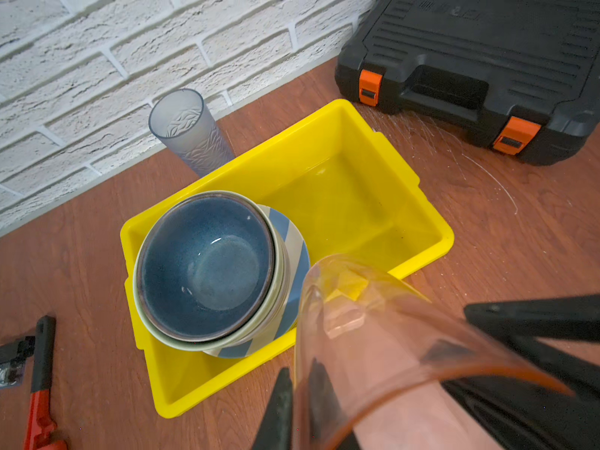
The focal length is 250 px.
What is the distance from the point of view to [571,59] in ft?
1.113

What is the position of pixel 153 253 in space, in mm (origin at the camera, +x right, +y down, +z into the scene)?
(-156, 29, 274)

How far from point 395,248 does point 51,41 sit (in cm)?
57.6

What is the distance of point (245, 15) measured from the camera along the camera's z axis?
1.494ft

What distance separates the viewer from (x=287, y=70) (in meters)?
0.560

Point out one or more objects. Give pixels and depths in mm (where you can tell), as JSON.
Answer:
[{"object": "yellow plastic bin", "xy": [341, 113], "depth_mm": 374}, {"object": "clear tumbler", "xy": [380, 330]}]

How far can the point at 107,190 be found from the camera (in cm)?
52.8

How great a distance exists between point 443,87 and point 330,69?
0.229 m

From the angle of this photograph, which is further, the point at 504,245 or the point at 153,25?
the point at 153,25

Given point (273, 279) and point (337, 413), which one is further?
point (273, 279)

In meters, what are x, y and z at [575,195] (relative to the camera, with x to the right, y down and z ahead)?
(0.396, -0.039, 0.353)

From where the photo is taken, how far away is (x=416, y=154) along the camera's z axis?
0.422 meters

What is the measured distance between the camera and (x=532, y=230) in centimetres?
34.8

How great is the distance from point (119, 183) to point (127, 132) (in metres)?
0.098

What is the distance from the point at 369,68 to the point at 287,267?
33.4 cm

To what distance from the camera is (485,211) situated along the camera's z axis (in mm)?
369

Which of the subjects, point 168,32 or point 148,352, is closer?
point 148,352

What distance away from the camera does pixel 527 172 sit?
37.7cm
